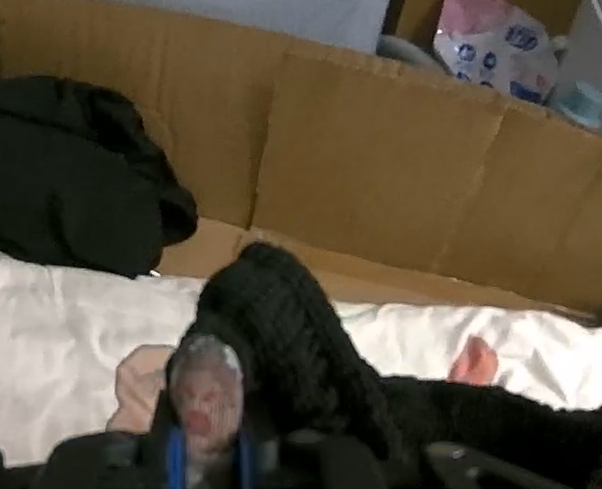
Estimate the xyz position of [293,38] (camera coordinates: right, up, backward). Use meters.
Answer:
(-0.004, 0.191, -0.571)

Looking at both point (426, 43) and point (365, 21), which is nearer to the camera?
point (365, 21)

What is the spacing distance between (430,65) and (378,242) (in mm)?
238

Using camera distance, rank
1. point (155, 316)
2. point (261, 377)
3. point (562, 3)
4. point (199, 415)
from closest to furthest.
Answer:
point (199, 415) → point (261, 377) → point (155, 316) → point (562, 3)

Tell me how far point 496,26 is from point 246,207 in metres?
0.44

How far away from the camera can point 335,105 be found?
0.58m

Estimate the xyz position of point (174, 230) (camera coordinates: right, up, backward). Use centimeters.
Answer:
(-12.8, 1.4, -64.1)

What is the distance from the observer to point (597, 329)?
682 mm

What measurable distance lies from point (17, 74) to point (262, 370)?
574mm

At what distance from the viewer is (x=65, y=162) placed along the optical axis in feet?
1.79

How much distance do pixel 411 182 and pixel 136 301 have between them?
29.0cm

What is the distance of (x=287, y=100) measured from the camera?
0.58 meters

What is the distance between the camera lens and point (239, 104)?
1.987ft

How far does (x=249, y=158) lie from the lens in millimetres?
639

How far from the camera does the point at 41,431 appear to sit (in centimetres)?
43.7

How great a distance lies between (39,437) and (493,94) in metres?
0.50

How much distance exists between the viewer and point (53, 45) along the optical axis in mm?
577

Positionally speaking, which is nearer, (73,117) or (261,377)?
(261,377)

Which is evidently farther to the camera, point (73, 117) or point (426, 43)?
point (426, 43)

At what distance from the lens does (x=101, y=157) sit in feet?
1.88

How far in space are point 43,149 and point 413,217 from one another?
1.216 ft

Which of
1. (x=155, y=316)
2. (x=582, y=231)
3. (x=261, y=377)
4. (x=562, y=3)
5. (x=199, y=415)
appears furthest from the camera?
(x=562, y=3)

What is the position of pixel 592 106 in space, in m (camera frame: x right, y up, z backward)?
(0.304, 0.140, -0.599)
